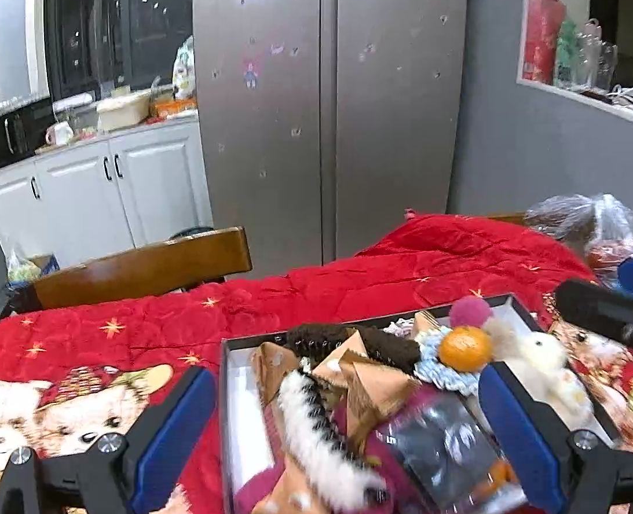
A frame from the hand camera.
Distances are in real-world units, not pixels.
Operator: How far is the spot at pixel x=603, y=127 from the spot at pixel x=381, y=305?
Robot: approx. 750 mm
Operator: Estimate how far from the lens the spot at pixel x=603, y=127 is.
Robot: approx. 613 mm
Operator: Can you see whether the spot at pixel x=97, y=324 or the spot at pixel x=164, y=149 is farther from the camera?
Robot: the spot at pixel x=164, y=149
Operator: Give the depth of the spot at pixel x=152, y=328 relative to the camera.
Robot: approx. 378 mm
